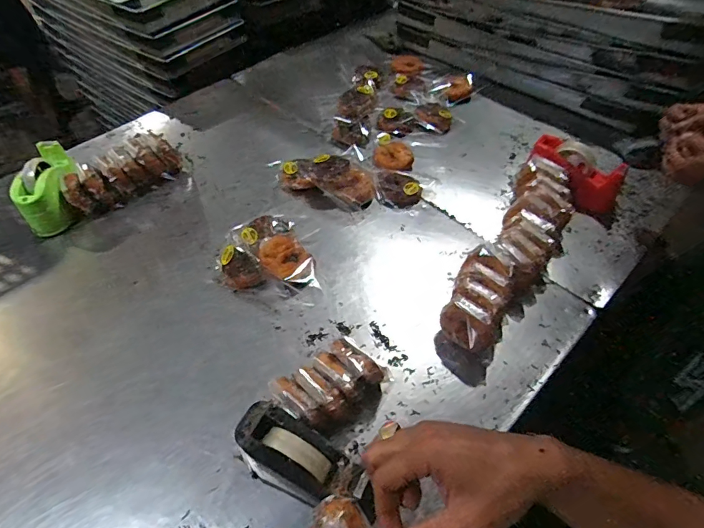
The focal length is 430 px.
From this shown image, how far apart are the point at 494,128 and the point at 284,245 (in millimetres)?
646

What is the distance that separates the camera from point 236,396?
681mm

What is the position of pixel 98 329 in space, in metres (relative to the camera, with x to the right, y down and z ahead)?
(-0.459, 0.118, 0.772)

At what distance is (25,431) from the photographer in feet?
2.154

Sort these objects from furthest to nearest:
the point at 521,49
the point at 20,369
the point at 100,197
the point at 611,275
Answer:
1. the point at 521,49
2. the point at 100,197
3. the point at 611,275
4. the point at 20,369

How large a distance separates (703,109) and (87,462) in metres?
1.101

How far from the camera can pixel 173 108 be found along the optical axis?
4.069ft

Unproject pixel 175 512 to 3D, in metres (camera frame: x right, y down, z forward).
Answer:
(-0.245, 0.344, 0.589)

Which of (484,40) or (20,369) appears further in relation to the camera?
(484,40)

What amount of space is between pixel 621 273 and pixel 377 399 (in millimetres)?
528

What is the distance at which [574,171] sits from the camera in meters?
0.872

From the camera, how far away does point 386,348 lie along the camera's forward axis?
0.734 meters

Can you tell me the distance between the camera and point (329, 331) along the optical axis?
29.55 inches

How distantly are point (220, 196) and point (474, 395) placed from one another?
0.673 m

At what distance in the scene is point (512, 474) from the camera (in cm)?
29.4

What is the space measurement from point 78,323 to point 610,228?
3.418 ft

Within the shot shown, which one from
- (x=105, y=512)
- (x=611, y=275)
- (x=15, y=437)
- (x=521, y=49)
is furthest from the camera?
(x=521, y=49)

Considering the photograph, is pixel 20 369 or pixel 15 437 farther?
pixel 20 369

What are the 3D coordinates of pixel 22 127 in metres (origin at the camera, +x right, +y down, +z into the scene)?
(-1.749, -0.723, 2.259)

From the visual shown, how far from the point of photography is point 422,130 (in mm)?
1054

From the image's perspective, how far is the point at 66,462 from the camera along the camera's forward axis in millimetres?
623

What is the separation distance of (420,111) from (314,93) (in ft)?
1.051

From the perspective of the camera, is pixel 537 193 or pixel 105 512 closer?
pixel 105 512
